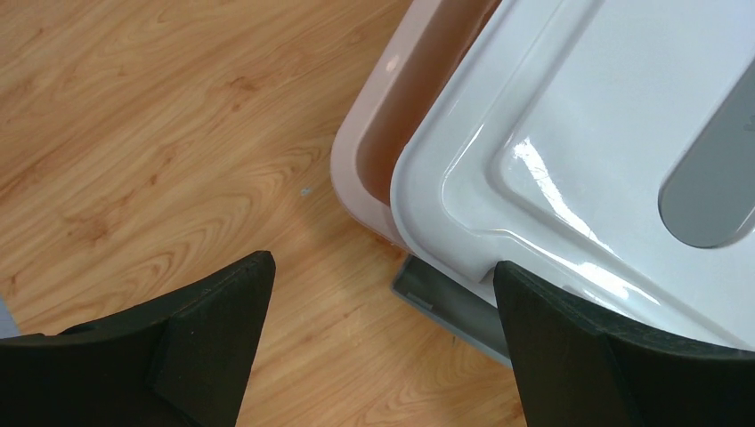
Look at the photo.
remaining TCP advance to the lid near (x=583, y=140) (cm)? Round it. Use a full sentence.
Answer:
The axial distance from the jaws to the lid near (x=583, y=140) is 4 centimetres.
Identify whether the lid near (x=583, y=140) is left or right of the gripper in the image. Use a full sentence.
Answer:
In the photo, the lid near (x=583, y=140) is found to the right of the gripper.
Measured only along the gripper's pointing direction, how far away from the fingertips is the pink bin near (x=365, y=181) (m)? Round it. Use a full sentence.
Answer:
Depth-wise, along the approach, the pink bin near (x=365, y=181) lies in front of the fingers by 0.04 metres.
